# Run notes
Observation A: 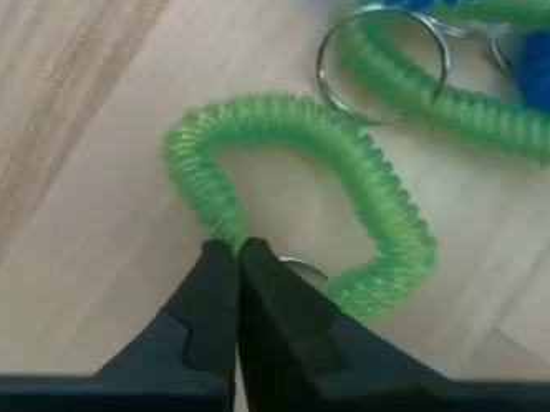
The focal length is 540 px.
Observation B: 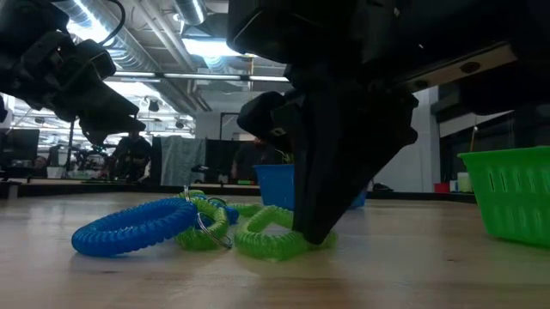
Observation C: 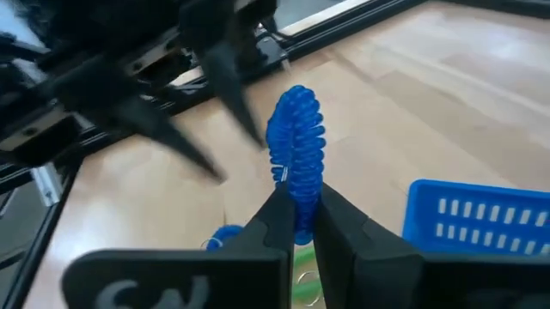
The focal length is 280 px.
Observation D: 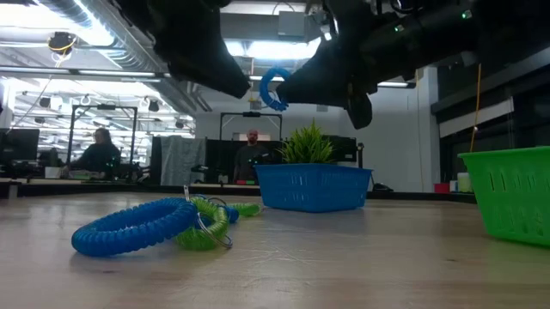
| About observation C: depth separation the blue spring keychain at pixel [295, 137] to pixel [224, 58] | 4.8 cm. |
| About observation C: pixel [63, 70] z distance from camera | 12.3 cm. |
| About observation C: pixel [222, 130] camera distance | 40.9 cm. |
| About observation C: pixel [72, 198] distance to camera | 40.7 cm. |
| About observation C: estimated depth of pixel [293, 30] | 60.5 cm. |
